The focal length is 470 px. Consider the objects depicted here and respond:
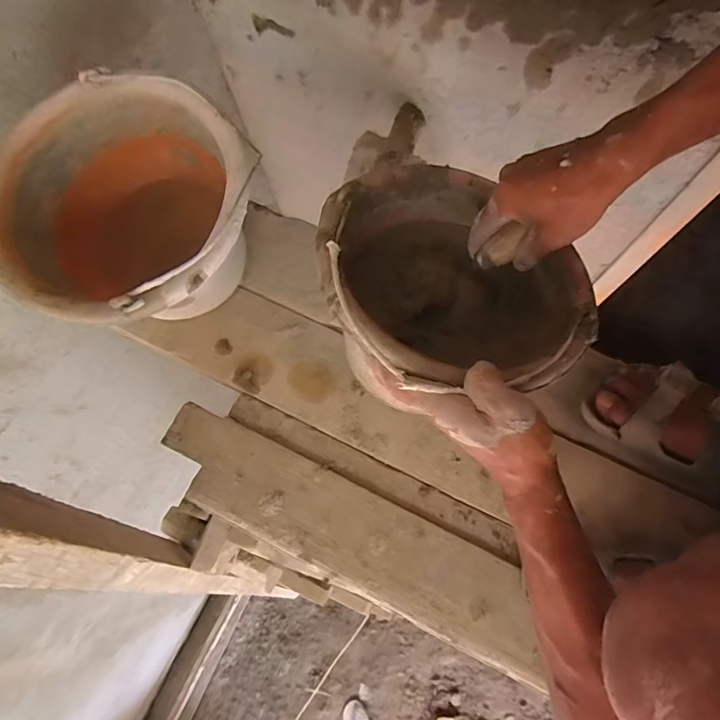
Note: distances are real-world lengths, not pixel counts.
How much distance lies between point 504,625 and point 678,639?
1.202ft

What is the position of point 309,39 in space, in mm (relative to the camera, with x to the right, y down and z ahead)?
(-75, -494, 754)

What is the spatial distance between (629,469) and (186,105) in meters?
0.601

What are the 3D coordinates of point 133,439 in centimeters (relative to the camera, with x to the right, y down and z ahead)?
(-54.4, 19.6, 118.3)

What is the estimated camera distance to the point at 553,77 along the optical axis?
0.606 meters

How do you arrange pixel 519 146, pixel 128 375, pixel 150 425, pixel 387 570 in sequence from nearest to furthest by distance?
pixel 387 570
pixel 519 146
pixel 128 375
pixel 150 425

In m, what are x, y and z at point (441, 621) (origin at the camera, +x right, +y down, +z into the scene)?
(0.084, 0.267, 0.471)

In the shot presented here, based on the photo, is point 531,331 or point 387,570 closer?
point 531,331

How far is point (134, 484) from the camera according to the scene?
1315 millimetres

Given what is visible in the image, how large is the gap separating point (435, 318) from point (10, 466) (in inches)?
33.93

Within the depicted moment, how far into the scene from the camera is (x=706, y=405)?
47.9cm

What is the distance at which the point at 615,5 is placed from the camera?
502 millimetres

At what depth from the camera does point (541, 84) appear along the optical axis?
0.621 meters

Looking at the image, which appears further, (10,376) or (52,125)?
(10,376)

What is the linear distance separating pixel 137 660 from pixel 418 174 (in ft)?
6.708

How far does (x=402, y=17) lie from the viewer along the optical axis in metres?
0.640

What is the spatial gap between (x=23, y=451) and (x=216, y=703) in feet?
6.639

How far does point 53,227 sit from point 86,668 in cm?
150.4

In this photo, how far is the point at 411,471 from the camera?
0.518m

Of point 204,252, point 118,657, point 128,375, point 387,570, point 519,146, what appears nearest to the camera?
point 204,252

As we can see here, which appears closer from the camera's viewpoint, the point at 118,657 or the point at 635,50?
the point at 635,50

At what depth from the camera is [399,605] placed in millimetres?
478

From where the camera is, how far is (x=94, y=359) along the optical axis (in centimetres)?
92.8
